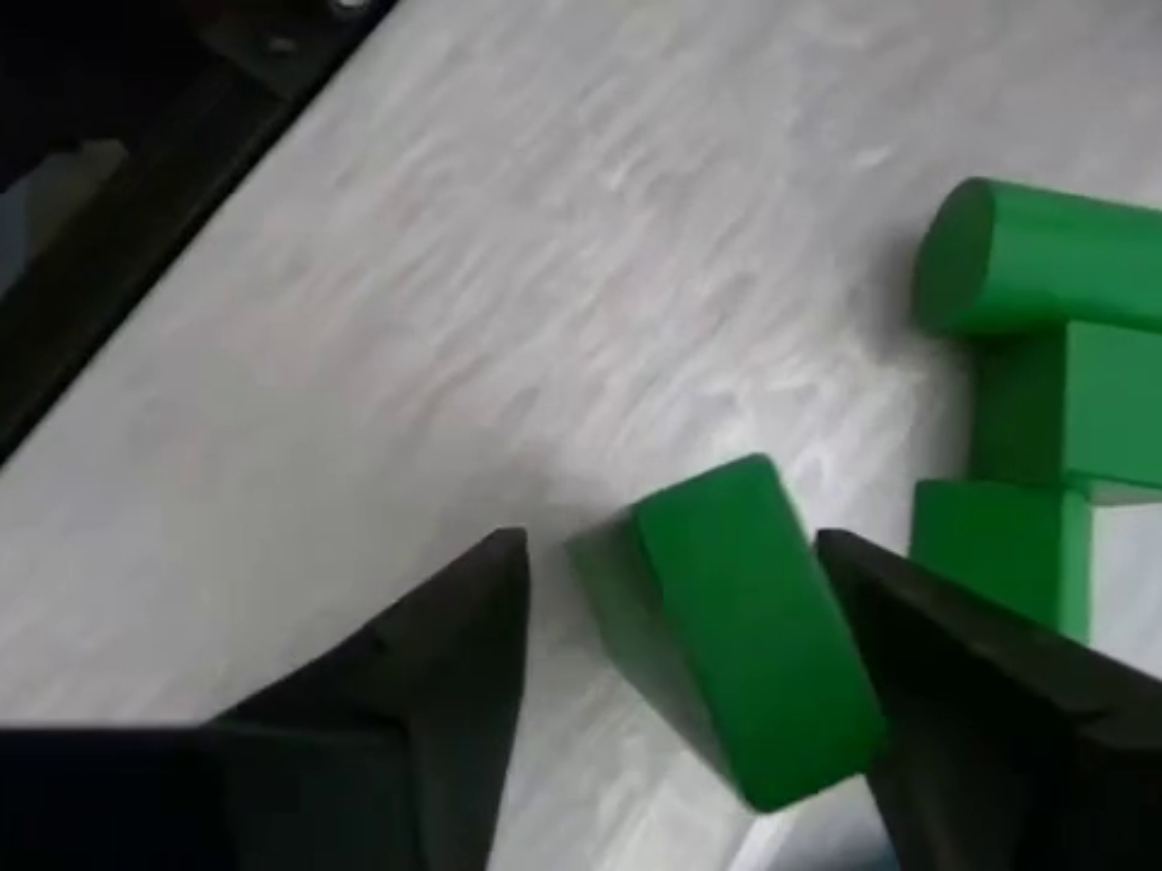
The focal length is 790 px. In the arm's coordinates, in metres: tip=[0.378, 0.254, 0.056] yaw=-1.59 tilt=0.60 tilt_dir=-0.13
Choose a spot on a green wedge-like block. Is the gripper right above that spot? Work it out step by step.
Green wedge-like block: at (744, 632)
Where the gripper would land: (659, 567)
Offset right in the image ≈ 0.000 m
Offset up in the image ≈ -0.009 m
Image right, in the arm's axes = (cos(yaw), sin(yaw)) = (cos(-1.59), sin(-1.59)) = (-0.019, -1.000)
Image up, in the arm's axes = (-sin(yaw), cos(yaw)) = (1.000, -0.019)
Move = offset right × image right + offset up × image up = 0.000 × (-0.019, -1.000) + (-0.009) × (1.000, -0.019) = (-0.009, 0.000) m
Goal = tip + move = (0.378, 0.254) + (-0.009, 0.000) = (0.369, 0.254) m
Length of the move = √((-0.009)² + 0.000²) = 0.009 m
Lined up (within 0.02 m)? 0.009 < 0.02, so yes
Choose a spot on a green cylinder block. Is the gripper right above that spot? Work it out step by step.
Green cylinder block: at (1100, 262)
Where the gripper would land: (659, 567)
Offset right in the image ≈ 0.088 m
Offset up in the image ≈ 0.059 m
Image right, in the arm's axes = (cos(yaw), sin(yaw)) = (cos(-1.59), sin(-1.59)) = (-0.019, -1.000)
Image up, in the arm's axes = (-sin(yaw), cos(yaw)) = (1.000, -0.019)
Move = offset right × image right + offset up × image up = 0.088 × (-0.019, -1.000) + 0.059 × (1.000, -0.019) = (0.057, -0.089) m
Goal = tip + move = (0.378, 0.254) + (0.057, -0.089) = (0.435, 0.165) m
Length of the move = √(0.057² + (-0.089)²) = 0.106 m
Lined up (within 0.02 m)? 0.106 ≥ 0.02, so no
